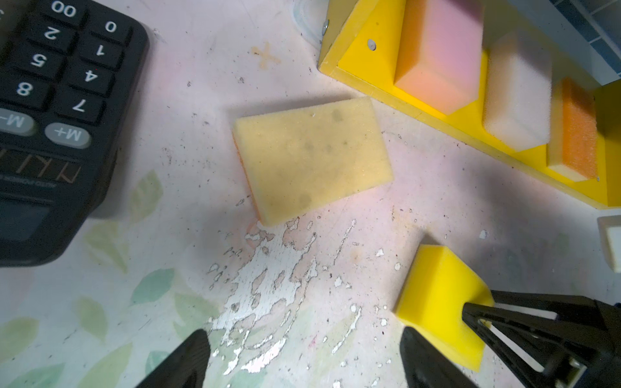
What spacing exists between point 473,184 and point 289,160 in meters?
0.228

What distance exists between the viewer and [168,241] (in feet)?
0.467

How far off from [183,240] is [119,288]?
0.043 m

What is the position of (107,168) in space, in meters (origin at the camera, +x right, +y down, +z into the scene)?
(-0.106, -0.023, 0.119)

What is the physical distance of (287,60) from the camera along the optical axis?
18.2 cm

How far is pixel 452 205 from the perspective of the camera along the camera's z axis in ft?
0.775

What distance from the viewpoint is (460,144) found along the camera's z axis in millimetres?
248

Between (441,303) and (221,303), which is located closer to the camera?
(221,303)

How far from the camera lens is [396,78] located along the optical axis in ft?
0.658

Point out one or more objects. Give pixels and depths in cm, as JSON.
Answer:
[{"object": "black calculator", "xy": [50, 117], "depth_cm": 11.0}, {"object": "tan sponge", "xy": [312, 161], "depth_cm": 15.9}]

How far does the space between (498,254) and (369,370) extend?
0.204 metres

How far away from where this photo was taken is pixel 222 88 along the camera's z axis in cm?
16.2

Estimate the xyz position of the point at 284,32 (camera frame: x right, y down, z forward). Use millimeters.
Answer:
(-15, -141, 183)

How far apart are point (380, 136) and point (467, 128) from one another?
0.420 feet

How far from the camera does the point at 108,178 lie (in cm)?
13.1

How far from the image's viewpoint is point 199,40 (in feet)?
0.522

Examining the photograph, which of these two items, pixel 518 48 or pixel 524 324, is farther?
pixel 518 48

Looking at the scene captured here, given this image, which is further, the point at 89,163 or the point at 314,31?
the point at 314,31
